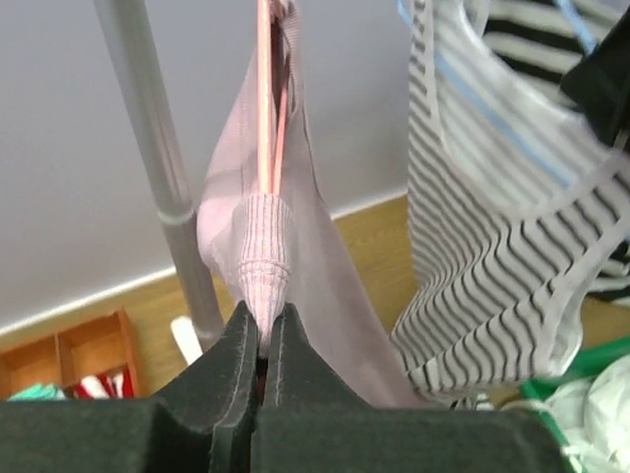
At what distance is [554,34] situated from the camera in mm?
510

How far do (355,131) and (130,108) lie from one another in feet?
1.67

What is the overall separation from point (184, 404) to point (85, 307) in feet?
2.37

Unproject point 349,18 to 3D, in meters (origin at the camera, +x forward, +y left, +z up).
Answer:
(0.602, -0.041, 0.260)

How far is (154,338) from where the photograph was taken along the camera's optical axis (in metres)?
0.67

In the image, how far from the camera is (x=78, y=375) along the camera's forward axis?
0.63 meters

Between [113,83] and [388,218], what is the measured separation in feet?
1.47

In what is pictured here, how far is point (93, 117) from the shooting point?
21.77 inches

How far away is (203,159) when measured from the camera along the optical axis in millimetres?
649

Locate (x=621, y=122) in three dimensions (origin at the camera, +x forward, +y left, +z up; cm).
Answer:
(24.5, -14.7, 5.4)

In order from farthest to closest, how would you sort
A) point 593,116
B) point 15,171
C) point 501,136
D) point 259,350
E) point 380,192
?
point 380,192 > point 15,171 > point 501,136 > point 593,116 > point 259,350

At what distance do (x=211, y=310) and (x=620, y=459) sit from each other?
0.44 metres

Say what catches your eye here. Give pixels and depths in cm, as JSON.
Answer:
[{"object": "bunched pink fabric", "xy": [263, 238], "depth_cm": 13.5}]

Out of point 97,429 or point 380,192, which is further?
point 380,192

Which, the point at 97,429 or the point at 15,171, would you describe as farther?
the point at 15,171

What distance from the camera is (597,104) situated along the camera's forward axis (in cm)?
27.7

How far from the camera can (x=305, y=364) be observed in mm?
94

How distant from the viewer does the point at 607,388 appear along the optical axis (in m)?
0.56
